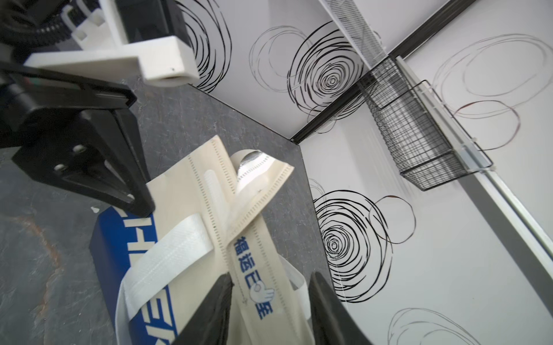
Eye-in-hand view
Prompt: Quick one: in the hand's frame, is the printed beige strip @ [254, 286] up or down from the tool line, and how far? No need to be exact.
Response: 3 cm down

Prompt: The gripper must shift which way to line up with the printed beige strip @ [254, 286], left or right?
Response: Left

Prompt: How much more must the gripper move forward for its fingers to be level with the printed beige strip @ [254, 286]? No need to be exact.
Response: 2 cm

